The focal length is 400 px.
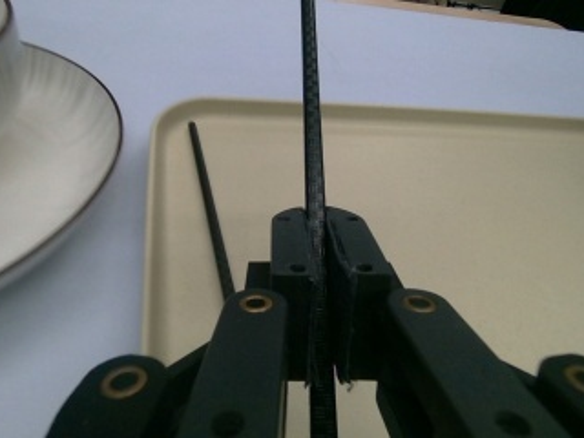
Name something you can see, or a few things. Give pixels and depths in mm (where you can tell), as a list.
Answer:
- beige tray (479, 227): 224 mm
- dark-rimmed white plate (24, 183): 173 mm
- black chopstick (309, 110)

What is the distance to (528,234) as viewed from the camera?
0.749ft

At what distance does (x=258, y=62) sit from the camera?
0.302m

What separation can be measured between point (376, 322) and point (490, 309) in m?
0.142

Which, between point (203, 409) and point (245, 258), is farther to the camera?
point (245, 258)

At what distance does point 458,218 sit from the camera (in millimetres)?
226

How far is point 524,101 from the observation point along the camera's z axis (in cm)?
35.2

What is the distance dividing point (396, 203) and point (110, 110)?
0.157 meters

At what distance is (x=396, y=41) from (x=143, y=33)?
0.236 metres

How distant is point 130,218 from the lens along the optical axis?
180 millimetres

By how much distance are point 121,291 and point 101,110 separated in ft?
0.308

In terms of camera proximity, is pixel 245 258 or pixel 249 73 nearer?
pixel 245 258

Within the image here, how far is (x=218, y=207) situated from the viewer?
0.633 feet

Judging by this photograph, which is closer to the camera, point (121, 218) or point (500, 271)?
point (121, 218)

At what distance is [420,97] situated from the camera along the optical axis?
31.7cm

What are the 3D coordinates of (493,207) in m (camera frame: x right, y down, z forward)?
(0.118, -0.007, 0.238)

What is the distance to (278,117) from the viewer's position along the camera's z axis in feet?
0.819

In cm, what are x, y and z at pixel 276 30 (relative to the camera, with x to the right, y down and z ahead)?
(-1.4, -16.8, 35.0)
